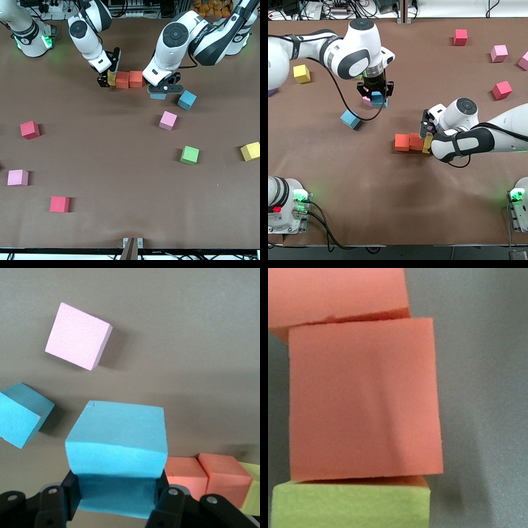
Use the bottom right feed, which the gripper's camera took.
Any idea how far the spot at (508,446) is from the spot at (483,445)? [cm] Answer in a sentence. The actual distance between the spot at (508,446) and the spot at (483,445) is close to 1.3 centimetres.
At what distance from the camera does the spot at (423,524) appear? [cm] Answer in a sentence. The estimated depth of the spot at (423,524) from the camera is 12.0 centimetres.
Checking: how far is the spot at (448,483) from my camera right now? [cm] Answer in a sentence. The distance from the camera to the spot at (448,483) comes out to 18.2 centimetres.
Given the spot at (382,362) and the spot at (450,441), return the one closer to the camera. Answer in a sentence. Of the spot at (382,362) and the spot at (450,441), the one in front from the camera's view is the spot at (382,362).
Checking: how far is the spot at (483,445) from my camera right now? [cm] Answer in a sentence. The estimated depth of the spot at (483,445) from the camera is 18.3 centimetres.
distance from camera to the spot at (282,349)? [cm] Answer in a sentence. The image puts the spot at (282,349) at a depth of 20.1 centimetres.
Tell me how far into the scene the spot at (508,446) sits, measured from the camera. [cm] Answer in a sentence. Measured from the camera, the spot at (508,446) is 18.1 centimetres away.
